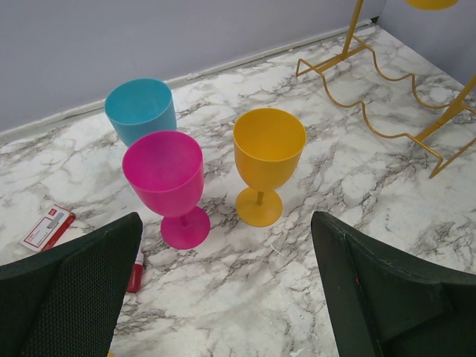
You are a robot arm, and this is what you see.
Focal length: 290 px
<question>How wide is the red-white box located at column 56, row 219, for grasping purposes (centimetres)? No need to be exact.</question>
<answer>Approximately 4 cm</answer>
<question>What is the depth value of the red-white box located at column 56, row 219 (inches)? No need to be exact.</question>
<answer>Approximately 17 in</answer>
